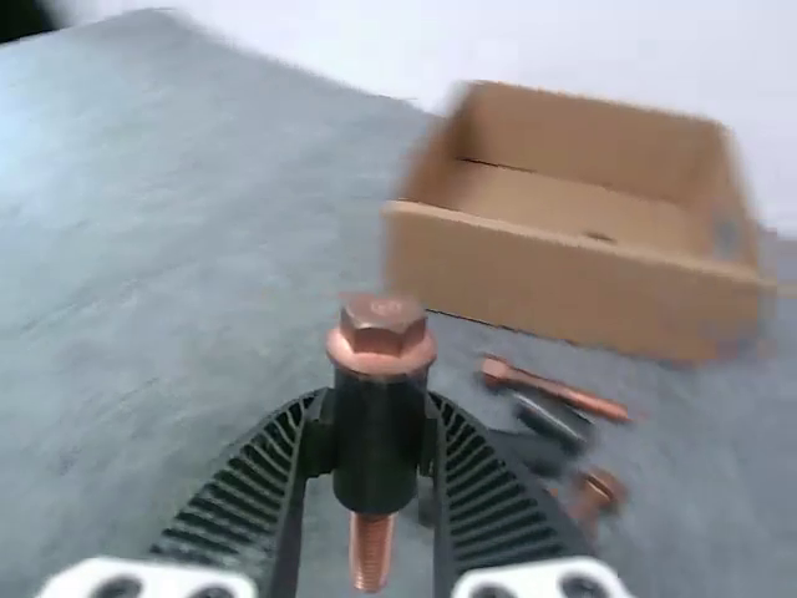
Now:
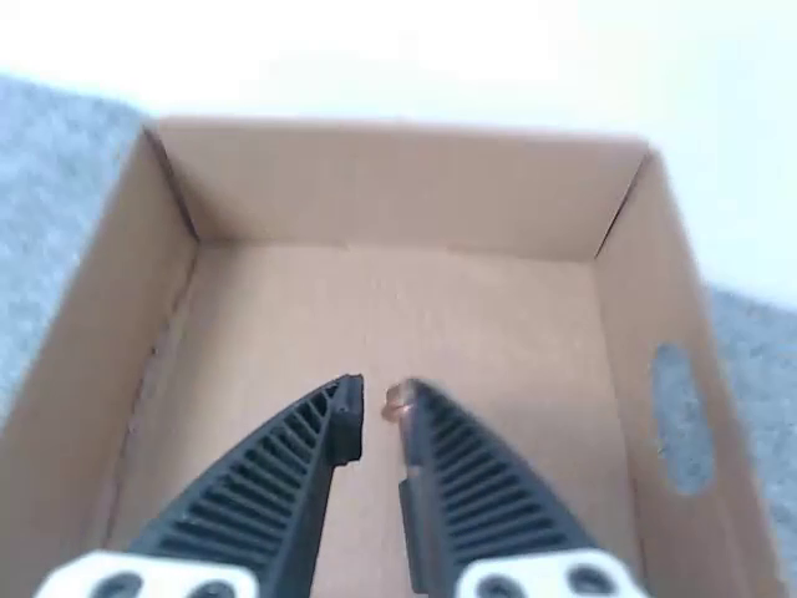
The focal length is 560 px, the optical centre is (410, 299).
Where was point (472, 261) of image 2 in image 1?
[615, 190]
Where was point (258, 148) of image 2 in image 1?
[515, 101]
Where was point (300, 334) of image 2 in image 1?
[515, 201]
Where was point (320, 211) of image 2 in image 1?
[534, 146]
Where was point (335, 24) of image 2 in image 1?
[558, 58]
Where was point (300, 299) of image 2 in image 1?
[515, 188]
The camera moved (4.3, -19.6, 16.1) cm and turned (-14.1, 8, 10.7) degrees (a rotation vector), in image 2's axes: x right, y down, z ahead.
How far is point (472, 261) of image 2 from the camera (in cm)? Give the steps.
Match in image 1: (615, 190)
Lens distortion: small
Without the rotation = (615, 190) rotated by (14.1, -8, -10.7) degrees = (506, 13)
Disparity in y = 13 − 261 = -248 px
Pixels from centre = 13 − 299 = -286 px
Depth = (focal length × move down − pixels from centre × move ahead) / disparity = (560 × (-19.6) − (-286) × 16.1) / (-248) = (-10976 − (-4604.6)) / (-248) = -6371.4 / (-248) = 25.7 cm
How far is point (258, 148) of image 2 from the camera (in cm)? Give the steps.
Match in image 1: (515, 101)
Lens distortion: small
Without the rotation = (515, 101) rotated by (14.1, -8, -10.7) degrees = (387, -80)
Disparity in y = -80 − 148 = -228 px
Pixels from centre = -80 − 299 = -379 px
Depth = (focal length × move down − pixels from centre × move ahead) / disparity = (560 × (-19.6) − (-379) × 16.1) / (-228) = (-10976 − (-6101.9)) / (-228) = -4874.1 / (-228) = 21.4 cm
